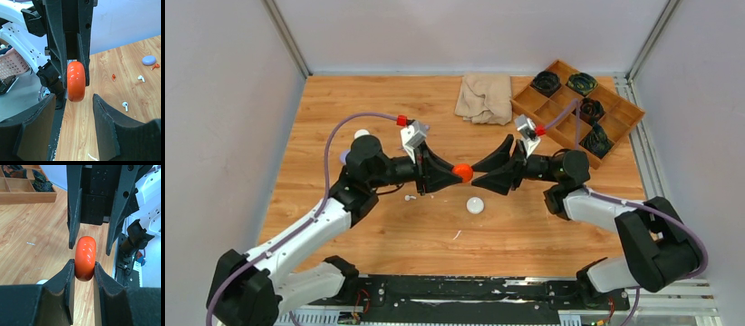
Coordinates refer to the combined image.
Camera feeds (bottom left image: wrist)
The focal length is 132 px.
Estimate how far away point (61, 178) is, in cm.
72.2
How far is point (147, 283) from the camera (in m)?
0.51
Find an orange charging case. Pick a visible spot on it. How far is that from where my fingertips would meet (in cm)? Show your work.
Where the fingertips would meet: pixel (84, 263), depth: about 14.9 cm
Orange charging case: pixel (85, 254), depth: about 12.1 cm
Ahead = object depth - fingertip depth = 12.1 - 14.9 = -2.8 cm
Right of the fingertips: about 0.1 cm
Down from the fingertips: about -1.2 cm
Total distance = sqrt(ahead^2 + right^2 + down^2) = sqrt((-2.8)^2 + 0.1^2 + (-1.2)^2) = 3.0 cm
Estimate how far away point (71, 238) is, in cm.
16.2
